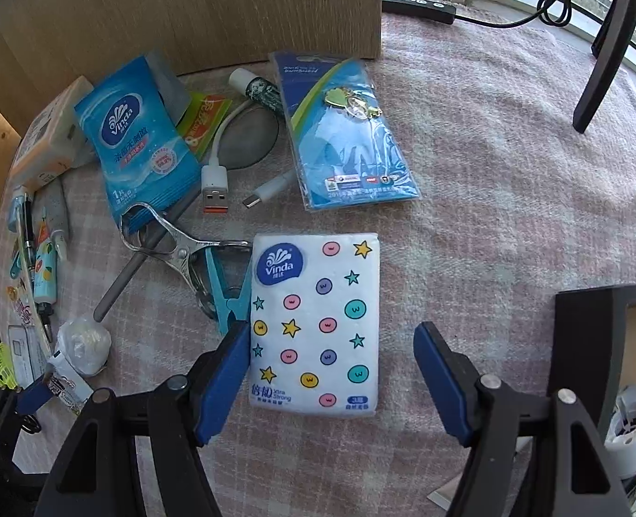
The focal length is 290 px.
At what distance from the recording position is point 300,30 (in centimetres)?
13.9

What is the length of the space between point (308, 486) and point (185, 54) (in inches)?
11.54

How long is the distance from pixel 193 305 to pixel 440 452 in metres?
0.152

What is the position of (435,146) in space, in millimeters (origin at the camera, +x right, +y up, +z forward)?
(63, 61, 138)

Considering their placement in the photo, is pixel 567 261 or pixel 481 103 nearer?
pixel 567 261

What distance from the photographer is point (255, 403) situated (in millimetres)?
104

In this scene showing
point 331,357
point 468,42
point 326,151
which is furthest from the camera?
point 468,42

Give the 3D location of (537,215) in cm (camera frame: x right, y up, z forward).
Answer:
(12.0, 2.3, 12.3)

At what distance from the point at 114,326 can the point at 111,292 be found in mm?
23

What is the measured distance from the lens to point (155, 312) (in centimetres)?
14.8

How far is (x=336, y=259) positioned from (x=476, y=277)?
7.2 centimetres

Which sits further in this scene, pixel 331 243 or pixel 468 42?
pixel 468 42

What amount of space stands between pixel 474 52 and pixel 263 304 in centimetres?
21.6

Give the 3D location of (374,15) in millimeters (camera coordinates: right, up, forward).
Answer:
(31, 142, 121)

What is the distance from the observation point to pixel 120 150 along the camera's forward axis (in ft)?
0.463

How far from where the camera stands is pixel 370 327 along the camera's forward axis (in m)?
0.103

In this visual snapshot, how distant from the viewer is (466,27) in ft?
0.490

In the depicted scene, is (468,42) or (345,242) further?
(468,42)

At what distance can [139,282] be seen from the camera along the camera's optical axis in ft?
0.502

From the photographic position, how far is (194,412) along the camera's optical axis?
6.3 centimetres

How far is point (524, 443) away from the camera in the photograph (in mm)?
103

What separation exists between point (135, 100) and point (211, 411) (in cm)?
18.3

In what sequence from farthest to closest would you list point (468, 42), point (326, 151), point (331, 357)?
point (468, 42) > point (326, 151) > point (331, 357)
